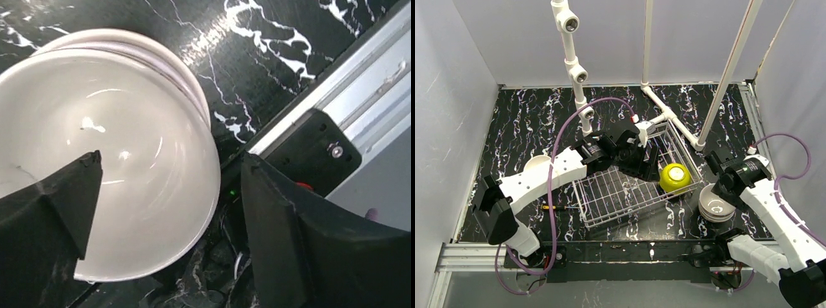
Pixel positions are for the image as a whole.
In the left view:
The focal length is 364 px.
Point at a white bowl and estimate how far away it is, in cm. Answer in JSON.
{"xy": [108, 107], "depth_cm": 21.0}
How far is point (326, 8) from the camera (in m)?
0.268
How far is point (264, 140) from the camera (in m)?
0.293
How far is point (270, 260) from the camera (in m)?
0.101
